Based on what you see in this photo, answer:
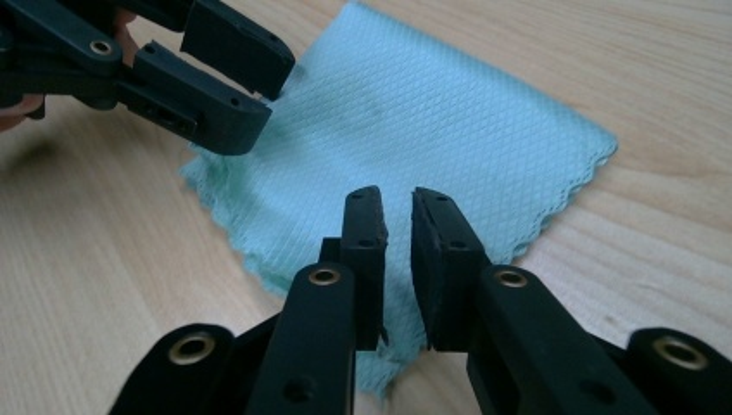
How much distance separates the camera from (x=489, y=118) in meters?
0.15

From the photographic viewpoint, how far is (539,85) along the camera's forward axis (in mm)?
162

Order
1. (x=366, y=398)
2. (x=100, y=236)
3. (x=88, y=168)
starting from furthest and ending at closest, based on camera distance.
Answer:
(x=88, y=168)
(x=100, y=236)
(x=366, y=398)

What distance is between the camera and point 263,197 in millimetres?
153

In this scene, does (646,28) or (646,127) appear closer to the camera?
(646,127)

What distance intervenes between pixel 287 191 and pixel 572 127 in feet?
0.37

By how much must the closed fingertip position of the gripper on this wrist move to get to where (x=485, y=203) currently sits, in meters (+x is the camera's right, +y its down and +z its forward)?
(0.032, -0.010, 0.015)

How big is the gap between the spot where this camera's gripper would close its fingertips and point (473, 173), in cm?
4.4

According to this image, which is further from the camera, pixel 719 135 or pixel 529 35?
pixel 529 35

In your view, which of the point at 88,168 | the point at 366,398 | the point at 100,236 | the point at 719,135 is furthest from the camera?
the point at 88,168

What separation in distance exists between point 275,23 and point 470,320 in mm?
213

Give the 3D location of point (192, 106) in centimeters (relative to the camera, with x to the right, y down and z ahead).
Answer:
(-5.4, -3.2, 11.8)

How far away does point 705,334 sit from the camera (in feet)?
0.34

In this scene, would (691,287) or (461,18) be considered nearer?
(691,287)

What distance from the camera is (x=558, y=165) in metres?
0.13

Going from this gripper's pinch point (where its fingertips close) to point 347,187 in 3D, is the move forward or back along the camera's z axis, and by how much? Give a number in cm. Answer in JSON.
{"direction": "forward", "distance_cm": 3.1}

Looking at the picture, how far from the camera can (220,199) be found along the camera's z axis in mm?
155

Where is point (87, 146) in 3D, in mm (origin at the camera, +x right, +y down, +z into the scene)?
(-144, -32, 193)

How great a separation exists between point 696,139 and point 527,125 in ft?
0.20

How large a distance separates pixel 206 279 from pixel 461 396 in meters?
0.10

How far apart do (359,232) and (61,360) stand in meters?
0.13

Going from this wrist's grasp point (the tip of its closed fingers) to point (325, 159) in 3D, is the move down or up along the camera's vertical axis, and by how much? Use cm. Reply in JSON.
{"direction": "up", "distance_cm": 2.8}

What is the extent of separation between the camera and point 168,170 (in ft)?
0.57

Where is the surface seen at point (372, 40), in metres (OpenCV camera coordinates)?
(0.003, -0.074, 0.165)

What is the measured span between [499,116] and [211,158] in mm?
121

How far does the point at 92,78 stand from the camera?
0.345 feet

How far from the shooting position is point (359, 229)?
0.08m
